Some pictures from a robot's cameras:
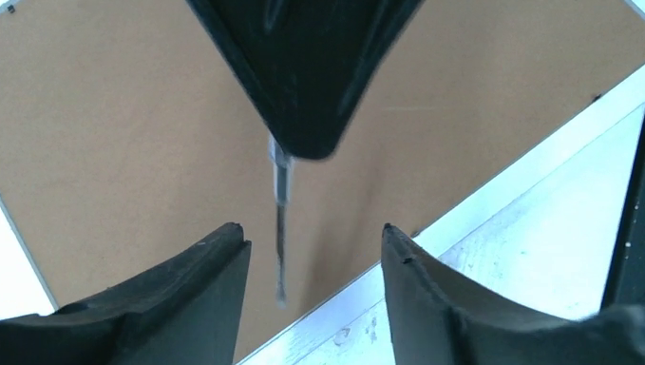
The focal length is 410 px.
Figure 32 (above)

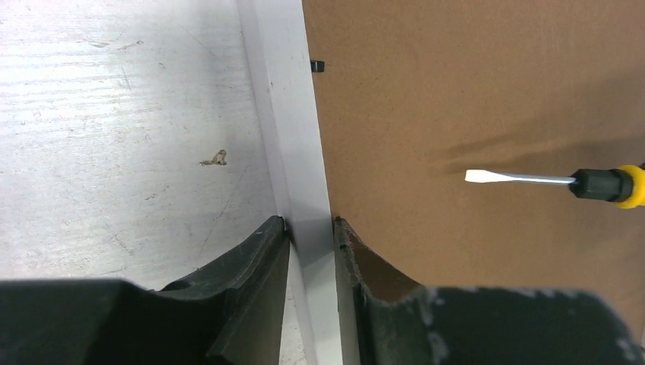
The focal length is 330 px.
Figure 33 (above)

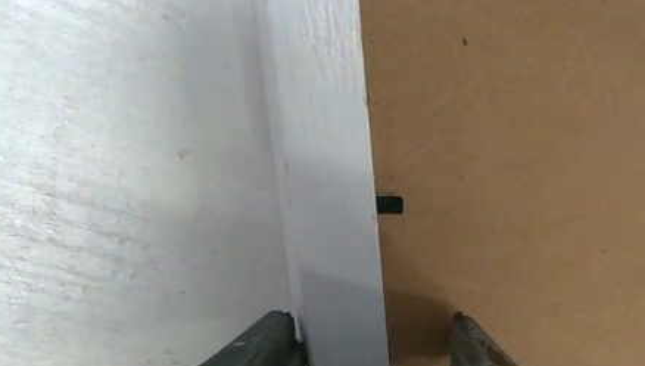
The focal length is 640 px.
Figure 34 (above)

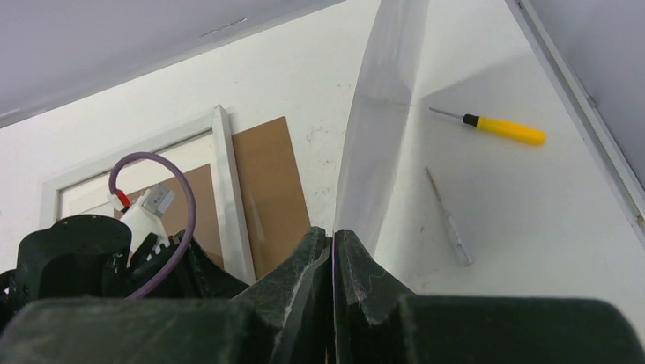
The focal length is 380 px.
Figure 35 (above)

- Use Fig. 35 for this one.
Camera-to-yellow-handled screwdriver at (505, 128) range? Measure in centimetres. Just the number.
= 47.0
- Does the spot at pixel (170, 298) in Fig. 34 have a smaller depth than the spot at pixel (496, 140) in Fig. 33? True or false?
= True
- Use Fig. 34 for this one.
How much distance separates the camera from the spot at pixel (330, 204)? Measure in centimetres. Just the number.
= 13.9
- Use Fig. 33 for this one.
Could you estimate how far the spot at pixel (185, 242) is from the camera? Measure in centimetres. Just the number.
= 14.7
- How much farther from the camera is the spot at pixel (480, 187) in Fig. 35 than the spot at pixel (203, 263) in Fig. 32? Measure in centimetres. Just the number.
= 36.1
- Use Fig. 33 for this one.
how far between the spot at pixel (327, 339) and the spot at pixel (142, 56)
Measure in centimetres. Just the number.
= 14.5
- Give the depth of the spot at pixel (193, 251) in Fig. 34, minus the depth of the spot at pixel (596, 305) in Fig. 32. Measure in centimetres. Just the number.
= -9.5
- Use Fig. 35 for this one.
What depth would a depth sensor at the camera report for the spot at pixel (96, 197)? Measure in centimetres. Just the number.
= 63.5
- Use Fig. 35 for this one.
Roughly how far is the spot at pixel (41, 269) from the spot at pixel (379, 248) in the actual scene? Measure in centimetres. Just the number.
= 33.6
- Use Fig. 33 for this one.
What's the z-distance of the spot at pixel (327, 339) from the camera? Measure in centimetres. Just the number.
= 15.8
